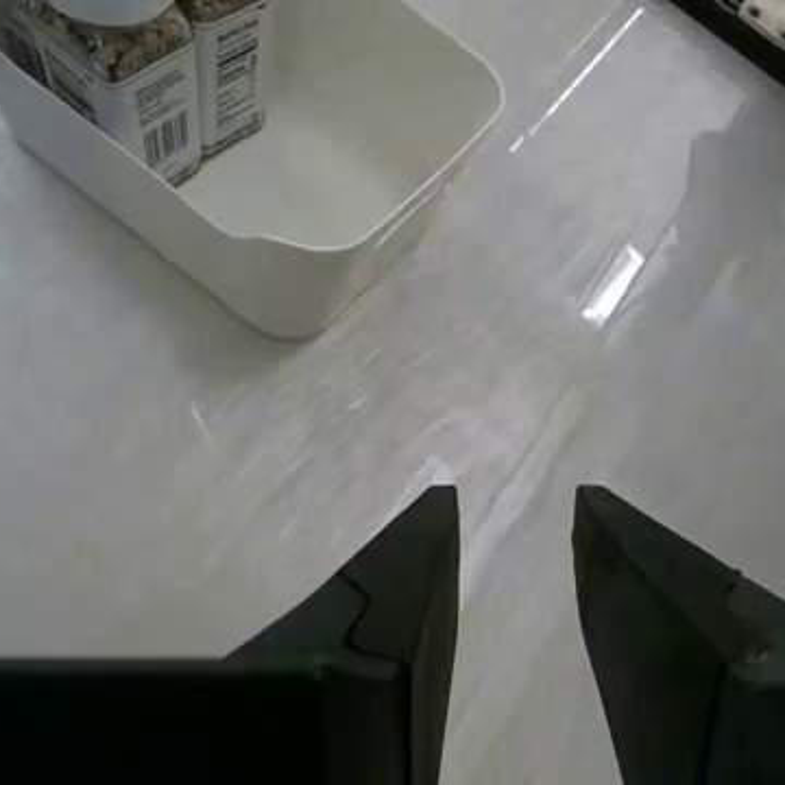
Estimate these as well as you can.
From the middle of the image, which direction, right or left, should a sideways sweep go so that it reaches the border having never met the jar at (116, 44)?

Right

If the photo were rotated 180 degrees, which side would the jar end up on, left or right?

Right

